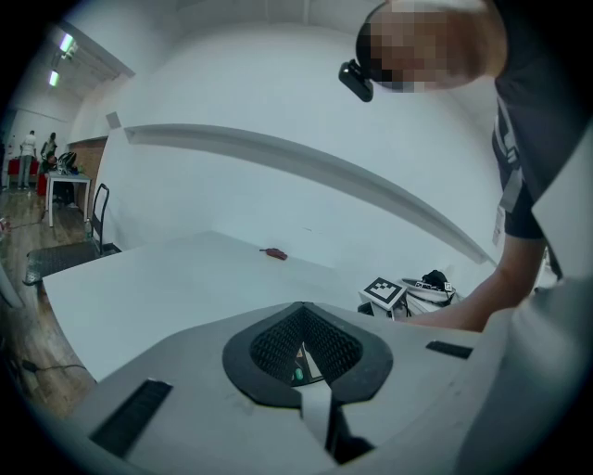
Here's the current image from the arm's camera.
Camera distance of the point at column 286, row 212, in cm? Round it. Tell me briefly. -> Somewhere near 89 centimetres.
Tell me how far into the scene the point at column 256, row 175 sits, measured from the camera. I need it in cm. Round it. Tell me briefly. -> The depth is 85 centimetres.
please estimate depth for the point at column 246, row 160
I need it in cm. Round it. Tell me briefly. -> That's 83 centimetres.
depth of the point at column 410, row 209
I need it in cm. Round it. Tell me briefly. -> 87 centimetres, roughly.
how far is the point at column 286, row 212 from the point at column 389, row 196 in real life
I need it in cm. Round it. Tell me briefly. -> ~72 centimetres
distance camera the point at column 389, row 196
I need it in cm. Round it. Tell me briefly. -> Estimated at 85 centimetres.
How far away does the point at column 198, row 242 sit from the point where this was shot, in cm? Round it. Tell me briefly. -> Depth: 63 centimetres.
